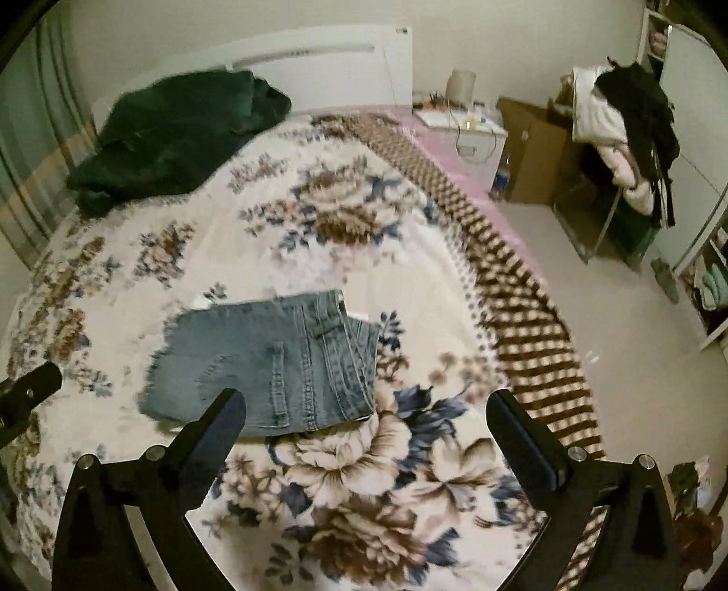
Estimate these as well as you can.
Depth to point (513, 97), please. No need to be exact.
141 cm.
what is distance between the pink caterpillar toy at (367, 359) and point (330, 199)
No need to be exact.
No pink caterpillar toy in view.
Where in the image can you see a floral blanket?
(368, 481)
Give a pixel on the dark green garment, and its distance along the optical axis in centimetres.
(180, 134), 80 cm
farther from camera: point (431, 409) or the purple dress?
Not in the image.
